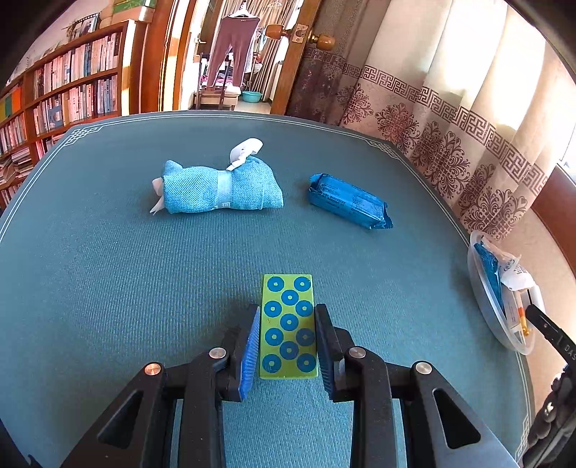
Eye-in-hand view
(1) Point to a rolled blue towel, then give the depth in centimeters. Don't guess: give "skip" if it isn't shown.
Solution: <219, 189>, 17.2 centimeters
(2) Find the teal table mat. Give the pixel, then the depth in centimeters. Don't guess: give "skip" if it isn't shown.
Solution: <108, 288>, 12.1 centimeters
(3) Do you see a blue packet anywhere?
Solution: Yes.
